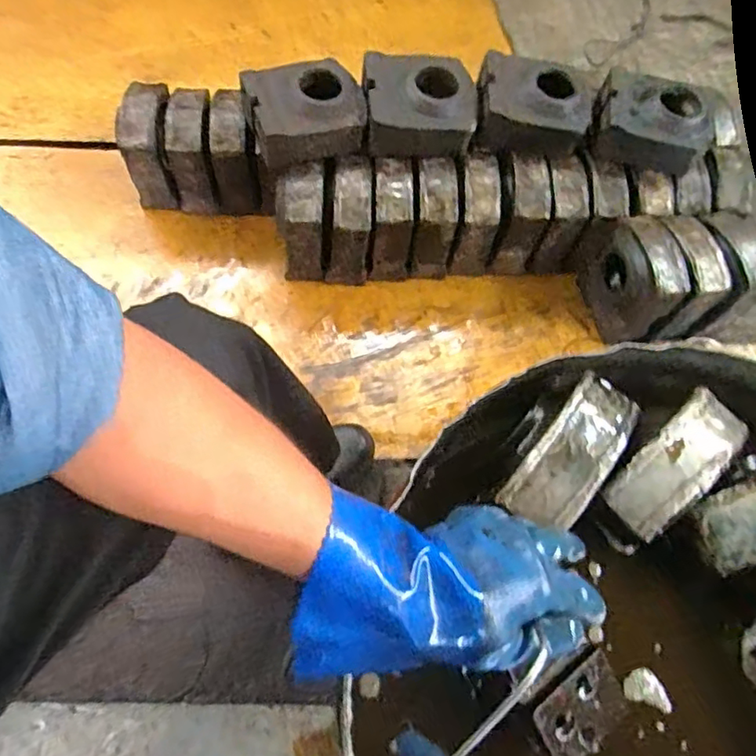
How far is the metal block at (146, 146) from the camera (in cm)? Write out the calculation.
Opposite edges: (139, 83), (150, 209)
True size ≈ 23.7 cm
Apparent size = √((150 − 139)² + (209 − 83)²) = 126 px
Focal length ≈ 570 px
Distance = focal length × true size / apparent size = 570 × 23.7 / 126 = 107.2 cm
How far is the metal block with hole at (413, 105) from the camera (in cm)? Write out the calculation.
Opposite edges: (367, 103), (477, 103)
True size ≈ 18.8 cm
Apparent size = 477 − 367 = 110 px
Distance = focal length × true size / apparent size = 570 × 18.8 / 110 = 97.4 cm
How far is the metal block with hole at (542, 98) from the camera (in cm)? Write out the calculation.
Opposite edges: (479, 104), (593, 104)
True size ≈ 19.8 cm
Apparent size = 593 − 479 = 114 px
Distance = focal length × true size / apparent size = 570 × 19.8 / 114 = 99.0 cm
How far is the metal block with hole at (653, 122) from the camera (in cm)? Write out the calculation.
Opposite edges: (598, 112), (714, 137)
True size ≈ 20.8 cm
Apparent size = √((714 − 598)² + (137 − 112)²) = 119 px
Distance = focal length × true size / apparent size = 570 × 20.8 / 119 = 99.6 cm
